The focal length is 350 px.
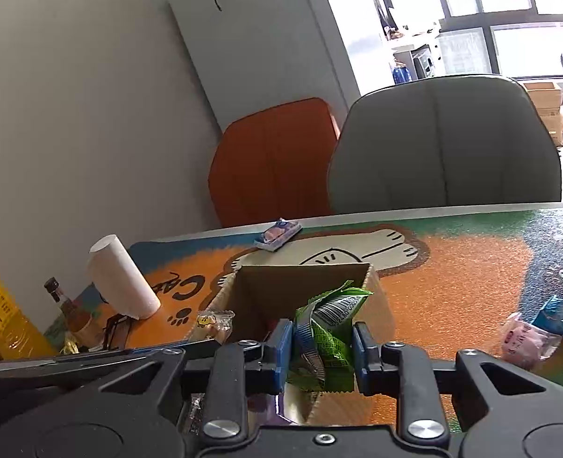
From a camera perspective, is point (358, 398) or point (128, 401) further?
point (358, 398)

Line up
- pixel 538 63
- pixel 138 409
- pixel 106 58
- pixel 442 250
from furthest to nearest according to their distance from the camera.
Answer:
1. pixel 538 63
2. pixel 106 58
3. pixel 442 250
4. pixel 138 409

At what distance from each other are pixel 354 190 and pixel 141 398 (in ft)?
2.18

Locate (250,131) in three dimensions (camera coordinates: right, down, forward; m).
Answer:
(-0.097, -0.295, 1.029)

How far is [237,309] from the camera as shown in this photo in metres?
0.36

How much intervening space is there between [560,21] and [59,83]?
3.33 m

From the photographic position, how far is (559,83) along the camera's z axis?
195.4 centimetres

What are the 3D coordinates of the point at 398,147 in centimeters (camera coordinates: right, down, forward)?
(23.5, -17.0, 67.1)

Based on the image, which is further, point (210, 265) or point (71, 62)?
point (71, 62)

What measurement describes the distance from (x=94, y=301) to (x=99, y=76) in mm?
628

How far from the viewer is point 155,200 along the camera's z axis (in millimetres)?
1025

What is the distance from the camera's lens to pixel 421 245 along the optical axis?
1.450ft

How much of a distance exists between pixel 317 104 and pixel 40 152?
2.464 feet

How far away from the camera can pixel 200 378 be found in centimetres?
9.0

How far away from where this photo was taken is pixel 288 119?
960mm

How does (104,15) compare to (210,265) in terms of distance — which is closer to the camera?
(210,265)

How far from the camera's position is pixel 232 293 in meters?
0.36

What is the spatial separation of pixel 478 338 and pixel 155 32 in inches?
47.22

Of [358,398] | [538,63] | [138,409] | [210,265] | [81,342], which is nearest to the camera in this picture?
[138,409]

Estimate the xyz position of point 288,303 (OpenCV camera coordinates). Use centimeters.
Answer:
(0.7, 7.7, 35.9)

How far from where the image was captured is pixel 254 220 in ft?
3.50

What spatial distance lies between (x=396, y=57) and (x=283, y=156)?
104.8 centimetres

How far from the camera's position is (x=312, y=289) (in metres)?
0.33
